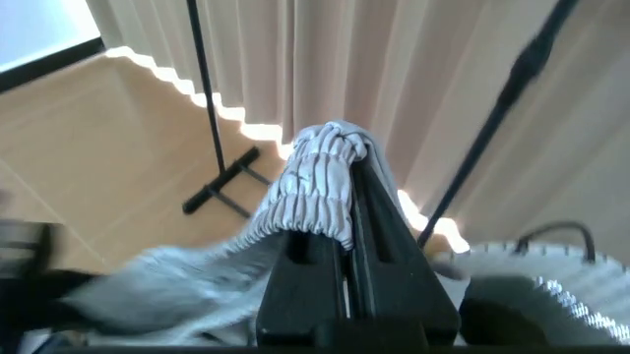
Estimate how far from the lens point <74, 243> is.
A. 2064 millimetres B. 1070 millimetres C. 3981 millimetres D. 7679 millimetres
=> B
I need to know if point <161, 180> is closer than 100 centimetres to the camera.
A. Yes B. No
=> B
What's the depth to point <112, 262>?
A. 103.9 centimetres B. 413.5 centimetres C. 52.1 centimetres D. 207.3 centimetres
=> A
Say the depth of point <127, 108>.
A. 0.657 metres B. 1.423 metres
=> B
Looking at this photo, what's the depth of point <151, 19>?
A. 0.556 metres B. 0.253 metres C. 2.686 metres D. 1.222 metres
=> D
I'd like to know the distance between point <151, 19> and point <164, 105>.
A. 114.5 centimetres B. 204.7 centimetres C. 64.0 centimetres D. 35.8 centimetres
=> D
